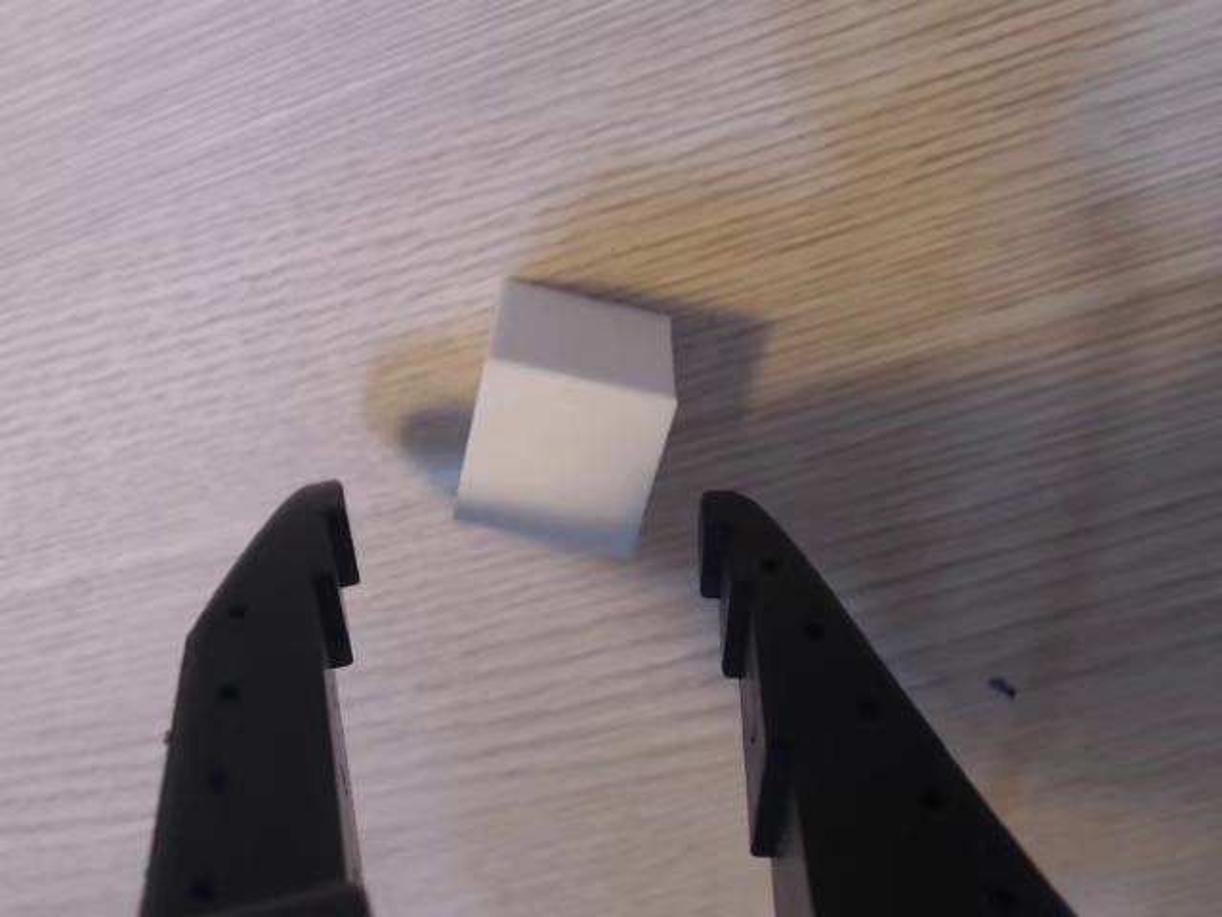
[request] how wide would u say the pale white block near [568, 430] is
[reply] About 0.025 metres.
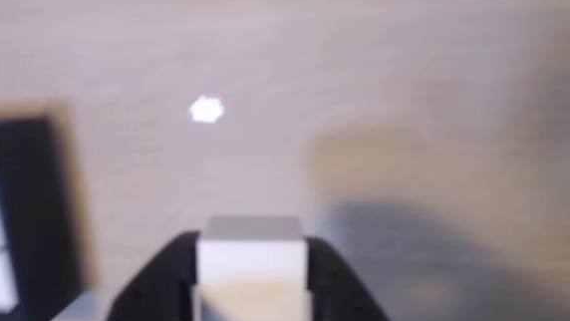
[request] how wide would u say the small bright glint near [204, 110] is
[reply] About 0.015 metres.
